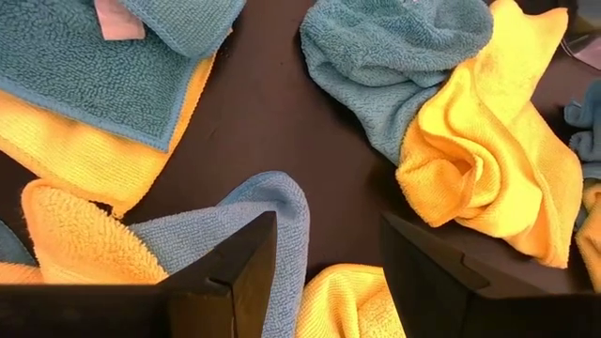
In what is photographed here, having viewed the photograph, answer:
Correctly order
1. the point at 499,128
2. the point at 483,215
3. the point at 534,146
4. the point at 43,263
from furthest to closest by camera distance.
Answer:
the point at 534,146
the point at 499,128
the point at 483,215
the point at 43,263

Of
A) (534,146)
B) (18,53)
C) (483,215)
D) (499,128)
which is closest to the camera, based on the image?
(18,53)

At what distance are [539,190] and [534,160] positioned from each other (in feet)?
0.17

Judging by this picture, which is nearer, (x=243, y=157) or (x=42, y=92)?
(x=42, y=92)

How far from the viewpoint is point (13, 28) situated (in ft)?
0.47

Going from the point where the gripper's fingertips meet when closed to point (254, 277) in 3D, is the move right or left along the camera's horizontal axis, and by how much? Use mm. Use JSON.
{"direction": "left", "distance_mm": 22}

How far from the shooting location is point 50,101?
0.15 meters

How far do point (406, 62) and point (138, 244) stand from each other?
0.20 meters

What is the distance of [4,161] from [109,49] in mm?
78

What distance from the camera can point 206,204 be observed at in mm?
186

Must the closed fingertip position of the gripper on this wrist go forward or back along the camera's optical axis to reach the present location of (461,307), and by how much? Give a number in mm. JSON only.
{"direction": "back", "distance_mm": 49}

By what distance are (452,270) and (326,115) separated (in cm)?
17.4

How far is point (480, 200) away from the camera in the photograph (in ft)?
0.69

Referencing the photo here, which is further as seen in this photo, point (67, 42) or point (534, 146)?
point (534, 146)

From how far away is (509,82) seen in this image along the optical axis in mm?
276

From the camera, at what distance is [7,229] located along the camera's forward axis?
0.488ft

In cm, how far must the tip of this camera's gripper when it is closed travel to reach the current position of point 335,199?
11.0

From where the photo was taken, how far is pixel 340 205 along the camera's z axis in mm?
218

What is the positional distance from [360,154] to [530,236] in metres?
0.17

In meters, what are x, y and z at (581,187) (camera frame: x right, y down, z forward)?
(0.253, 0.015, 0.273)

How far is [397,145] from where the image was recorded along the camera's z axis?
23.1cm

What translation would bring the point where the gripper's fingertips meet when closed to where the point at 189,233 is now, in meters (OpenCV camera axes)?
(-0.072, 0.015, 0.054)

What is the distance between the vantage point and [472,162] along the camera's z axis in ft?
0.65

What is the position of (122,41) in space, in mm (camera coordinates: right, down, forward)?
(-97, -70, 162)

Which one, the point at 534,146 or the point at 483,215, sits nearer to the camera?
the point at 483,215

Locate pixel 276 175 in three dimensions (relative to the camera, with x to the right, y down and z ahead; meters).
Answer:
(-0.016, 0.002, 0.184)

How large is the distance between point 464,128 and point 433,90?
4.0cm
